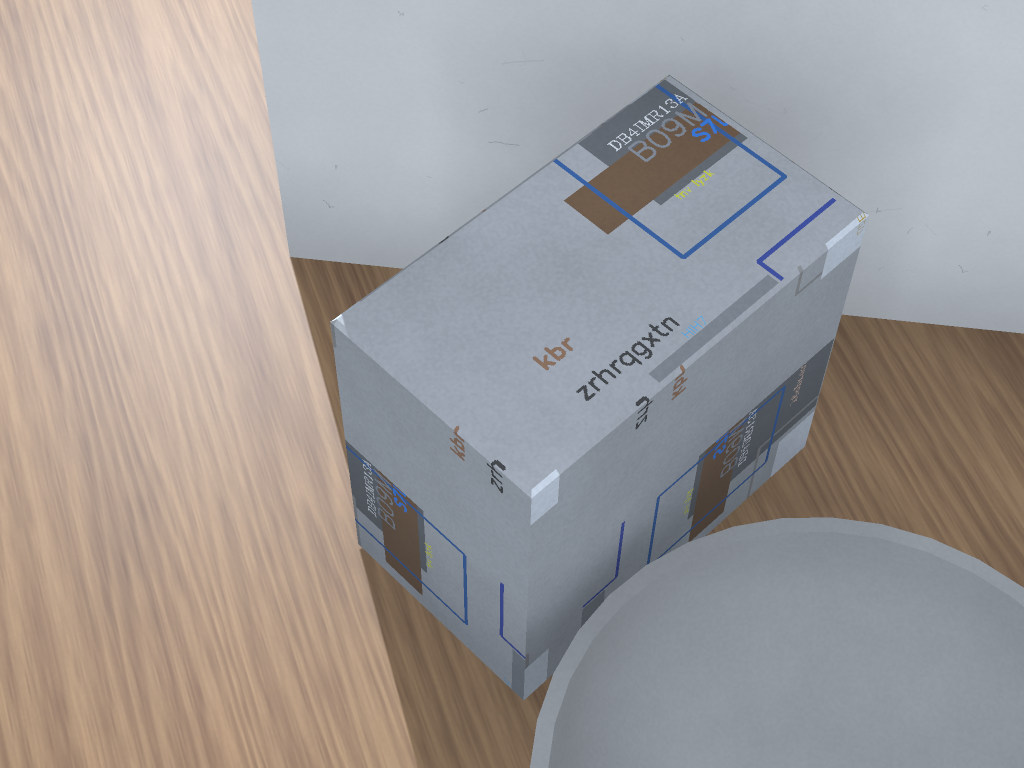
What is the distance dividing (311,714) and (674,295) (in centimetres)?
10.5

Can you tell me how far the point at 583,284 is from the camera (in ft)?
0.923

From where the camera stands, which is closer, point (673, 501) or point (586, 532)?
point (586, 532)

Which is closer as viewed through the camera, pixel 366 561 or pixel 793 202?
pixel 793 202

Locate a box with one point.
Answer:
[591, 372]

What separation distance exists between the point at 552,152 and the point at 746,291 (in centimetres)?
7.4

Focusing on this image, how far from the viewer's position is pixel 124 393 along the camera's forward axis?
0.358 meters

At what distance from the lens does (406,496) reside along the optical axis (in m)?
0.299

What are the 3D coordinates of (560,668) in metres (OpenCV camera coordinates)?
(0.008, 0.048, 0.291)

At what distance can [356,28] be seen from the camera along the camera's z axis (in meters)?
0.320

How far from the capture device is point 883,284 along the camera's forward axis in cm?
36.2

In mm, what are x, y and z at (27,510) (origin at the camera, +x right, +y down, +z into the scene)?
(-97, 25, 341)

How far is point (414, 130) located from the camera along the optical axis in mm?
341

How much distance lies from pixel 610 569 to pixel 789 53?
99mm

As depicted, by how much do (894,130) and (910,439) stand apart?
6.7cm

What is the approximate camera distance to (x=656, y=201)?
29.2 centimetres

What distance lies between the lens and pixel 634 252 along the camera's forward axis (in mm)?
285

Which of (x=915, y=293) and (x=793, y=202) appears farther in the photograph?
(x=915, y=293)
